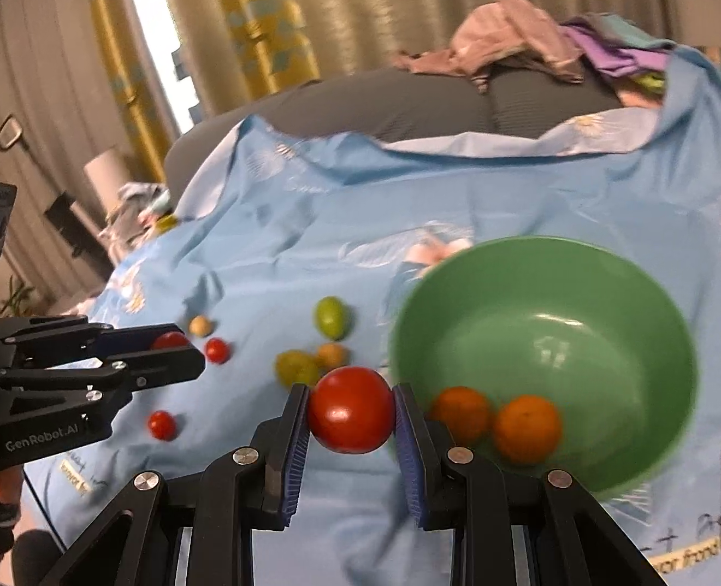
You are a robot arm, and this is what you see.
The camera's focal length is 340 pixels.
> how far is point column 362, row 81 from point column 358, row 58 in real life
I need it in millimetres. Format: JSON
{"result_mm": 397}
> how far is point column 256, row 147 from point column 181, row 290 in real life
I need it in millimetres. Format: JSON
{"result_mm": 368}
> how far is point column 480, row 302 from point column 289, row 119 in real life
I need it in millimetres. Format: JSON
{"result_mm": 544}
